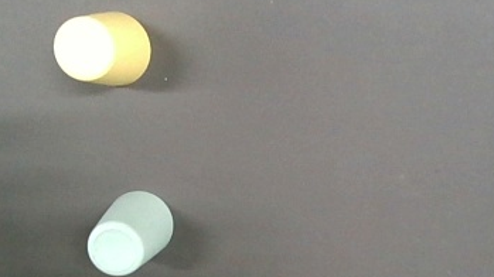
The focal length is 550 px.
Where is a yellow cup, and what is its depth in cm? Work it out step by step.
Pixel: (98, 47)
Edge pixels: (102, 13), (102, 82)
Apparent span = 82 - 13 = 69 px
Real span ≈ 6.4 cm
Distance from the camera = focal length * real span / apparent span = 550 * 6.4 / 69 = 51.0 cm
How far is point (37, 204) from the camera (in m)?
0.62
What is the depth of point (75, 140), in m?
0.60
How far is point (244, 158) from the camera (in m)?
0.59
